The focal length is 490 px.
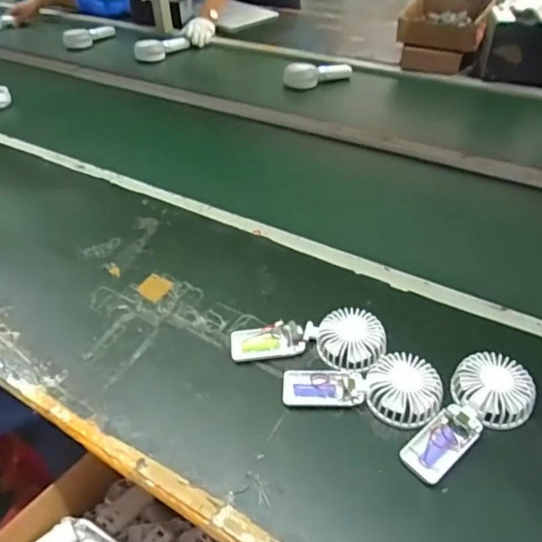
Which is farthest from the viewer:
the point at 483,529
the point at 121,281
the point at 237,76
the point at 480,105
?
the point at 237,76

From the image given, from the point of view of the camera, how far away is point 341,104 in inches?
52.67

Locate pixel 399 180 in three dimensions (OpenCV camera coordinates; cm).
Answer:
(29.6, -20.8, 112.5)

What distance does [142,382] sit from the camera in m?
0.627

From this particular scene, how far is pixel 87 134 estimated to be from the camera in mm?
1360

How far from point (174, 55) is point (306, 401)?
1248 mm

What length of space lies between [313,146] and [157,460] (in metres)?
0.858

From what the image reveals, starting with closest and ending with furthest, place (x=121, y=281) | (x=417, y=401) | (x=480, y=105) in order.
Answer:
(x=417, y=401) < (x=121, y=281) < (x=480, y=105)

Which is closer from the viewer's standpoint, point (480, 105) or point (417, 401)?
point (417, 401)

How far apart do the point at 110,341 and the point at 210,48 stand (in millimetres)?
1125

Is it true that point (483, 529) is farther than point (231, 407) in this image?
No

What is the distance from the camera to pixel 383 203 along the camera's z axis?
3.835 feet

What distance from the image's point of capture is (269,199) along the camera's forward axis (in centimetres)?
132.6

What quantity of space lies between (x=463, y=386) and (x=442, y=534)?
0.157 meters

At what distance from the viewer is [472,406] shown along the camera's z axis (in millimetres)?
538

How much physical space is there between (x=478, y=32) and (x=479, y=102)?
17.6 cm

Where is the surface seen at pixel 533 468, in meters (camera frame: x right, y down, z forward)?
(0.266, 0.200, 0.497)

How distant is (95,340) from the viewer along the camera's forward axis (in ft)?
2.214

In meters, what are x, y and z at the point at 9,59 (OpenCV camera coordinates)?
(-0.664, -0.537, 1.245)

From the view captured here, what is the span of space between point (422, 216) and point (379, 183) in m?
0.128

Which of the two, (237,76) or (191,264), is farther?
(237,76)

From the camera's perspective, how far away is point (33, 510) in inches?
29.56

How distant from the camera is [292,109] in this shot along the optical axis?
1.383 metres
